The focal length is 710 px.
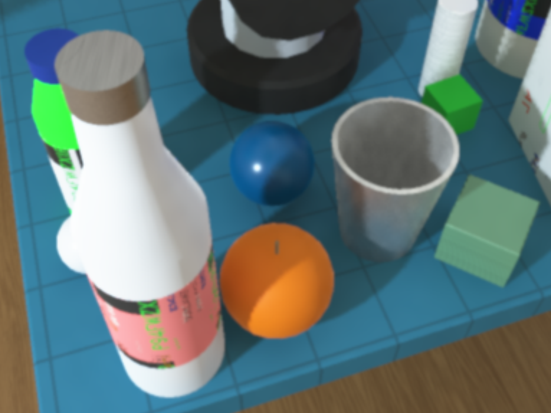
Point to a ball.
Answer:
(272,163)

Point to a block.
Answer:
(486, 230)

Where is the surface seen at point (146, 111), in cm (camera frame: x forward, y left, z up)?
(25.5, 4.6, 3.4)

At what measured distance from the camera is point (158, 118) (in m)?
0.54

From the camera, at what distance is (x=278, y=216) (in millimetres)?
484

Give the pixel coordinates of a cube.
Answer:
[453, 102]

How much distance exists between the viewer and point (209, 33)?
539 millimetres

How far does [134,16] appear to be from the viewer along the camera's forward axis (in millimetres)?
604

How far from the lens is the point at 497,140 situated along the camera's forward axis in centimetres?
52.4

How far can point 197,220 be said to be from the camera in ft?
1.01

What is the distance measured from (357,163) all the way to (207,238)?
0.16m

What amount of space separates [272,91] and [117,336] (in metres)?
0.22

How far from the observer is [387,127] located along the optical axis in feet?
1.44

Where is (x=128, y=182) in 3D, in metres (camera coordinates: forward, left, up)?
(0.272, 0.056, 0.009)

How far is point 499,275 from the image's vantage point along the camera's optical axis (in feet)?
1.46
